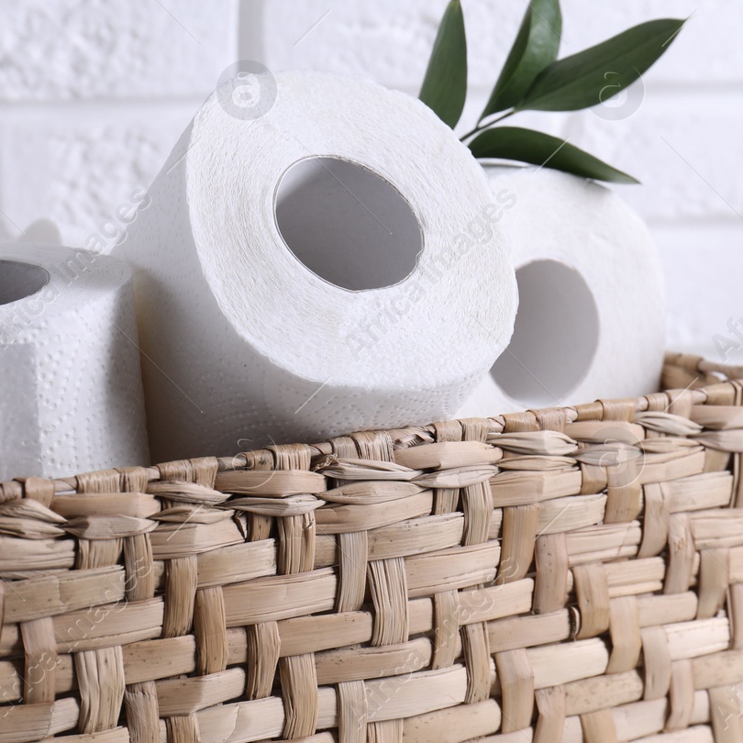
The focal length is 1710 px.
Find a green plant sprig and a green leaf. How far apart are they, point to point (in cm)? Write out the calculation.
Green plant sprig: at (540, 81), depth ≈ 56.0 cm
Green leaf: at (543, 152), depth ≈ 54.1 cm
Difference across the image ≈ 2.5 cm
Depth difference = 56.0 - 54.1 = 1.9 cm
Distance = √(difference across the image² + depth difference²) = √(2.5² + 1.9²) = 3.1 cm
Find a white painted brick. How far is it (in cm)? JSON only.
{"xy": [499, 7], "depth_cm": 67.7}
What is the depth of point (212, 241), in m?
0.438
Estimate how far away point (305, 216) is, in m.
0.502
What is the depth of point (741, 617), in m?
0.500
